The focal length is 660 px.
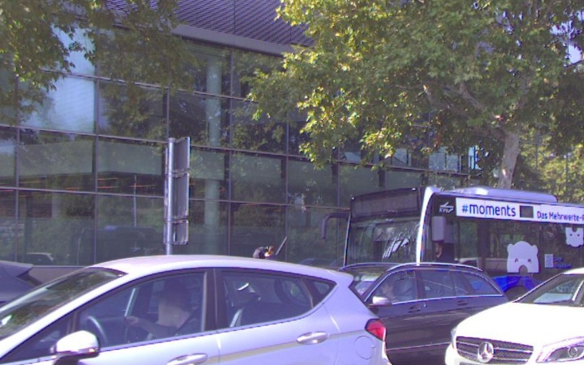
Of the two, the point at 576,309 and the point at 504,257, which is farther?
the point at 504,257

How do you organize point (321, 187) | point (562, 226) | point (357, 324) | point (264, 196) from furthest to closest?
point (264, 196) > point (321, 187) > point (562, 226) > point (357, 324)

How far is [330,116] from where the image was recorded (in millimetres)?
20729

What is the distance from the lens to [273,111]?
18580mm

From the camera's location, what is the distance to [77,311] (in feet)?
11.9

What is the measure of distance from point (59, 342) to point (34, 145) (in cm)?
2821

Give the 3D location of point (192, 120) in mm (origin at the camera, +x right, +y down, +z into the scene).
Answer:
(-4927, -2907, 32892)

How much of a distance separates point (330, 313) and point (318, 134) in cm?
1476

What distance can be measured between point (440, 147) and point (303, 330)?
23278mm

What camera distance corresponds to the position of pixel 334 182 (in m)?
28.6

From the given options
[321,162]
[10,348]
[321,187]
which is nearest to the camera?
[10,348]

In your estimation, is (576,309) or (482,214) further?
(482,214)

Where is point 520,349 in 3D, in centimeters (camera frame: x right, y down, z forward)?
(211, 150, 605)

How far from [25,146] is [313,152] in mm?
15445

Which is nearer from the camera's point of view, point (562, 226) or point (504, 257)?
point (504, 257)

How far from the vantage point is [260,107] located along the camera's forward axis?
62.7 ft

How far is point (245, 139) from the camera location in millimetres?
30918

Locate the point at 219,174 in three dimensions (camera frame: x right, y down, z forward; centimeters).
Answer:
(-356, -34, 3213)

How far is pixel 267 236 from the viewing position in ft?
130

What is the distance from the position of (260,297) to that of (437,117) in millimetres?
21557

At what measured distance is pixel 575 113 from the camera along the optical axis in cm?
2412

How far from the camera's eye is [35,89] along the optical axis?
15926 mm

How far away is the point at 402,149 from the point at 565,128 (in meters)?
15.4
